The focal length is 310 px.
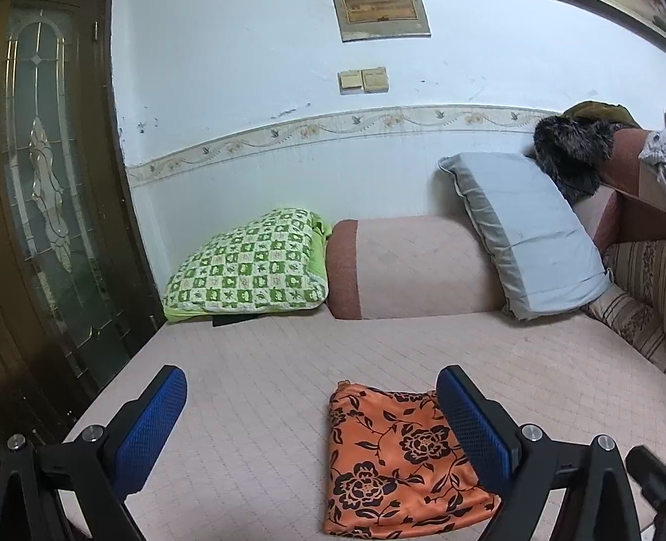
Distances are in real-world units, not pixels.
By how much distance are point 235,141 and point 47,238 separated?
0.775 meters

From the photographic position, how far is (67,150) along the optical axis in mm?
743

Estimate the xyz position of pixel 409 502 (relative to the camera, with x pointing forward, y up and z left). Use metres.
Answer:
(0.291, -0.281, -0.100)

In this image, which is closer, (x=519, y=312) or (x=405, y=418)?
(x=405, y=418)

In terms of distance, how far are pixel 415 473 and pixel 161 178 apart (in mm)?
1339

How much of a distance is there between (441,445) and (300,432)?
0.246 m

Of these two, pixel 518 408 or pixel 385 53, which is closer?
pixel 518 408

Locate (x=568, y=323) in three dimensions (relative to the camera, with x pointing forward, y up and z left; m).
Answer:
(0.647, -0.135, -0.642)

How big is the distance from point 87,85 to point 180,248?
87.5 cm

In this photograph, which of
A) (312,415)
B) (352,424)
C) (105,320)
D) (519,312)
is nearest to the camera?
(352,424)

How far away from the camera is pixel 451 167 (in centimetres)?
90.4

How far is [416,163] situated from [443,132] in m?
0.155

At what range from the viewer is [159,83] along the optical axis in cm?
97.7

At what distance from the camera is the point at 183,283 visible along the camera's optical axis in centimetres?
84.9

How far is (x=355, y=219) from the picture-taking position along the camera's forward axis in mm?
1108

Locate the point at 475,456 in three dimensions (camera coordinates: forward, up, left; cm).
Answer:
(7.6, -5.7, -4.6)

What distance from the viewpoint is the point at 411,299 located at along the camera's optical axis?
841 millimetres

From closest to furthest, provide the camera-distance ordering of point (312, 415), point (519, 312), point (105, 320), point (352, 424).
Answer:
1. point (352, 424)
2. point (312, 415)
3. point (519, 312)
4. point (105, 320)

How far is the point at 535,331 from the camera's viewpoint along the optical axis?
66.1cm

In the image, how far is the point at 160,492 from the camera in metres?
0.347

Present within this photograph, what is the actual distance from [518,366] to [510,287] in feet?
0.696

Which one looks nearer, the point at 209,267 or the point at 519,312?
the point at 519,312

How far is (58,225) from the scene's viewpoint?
2.421 feet
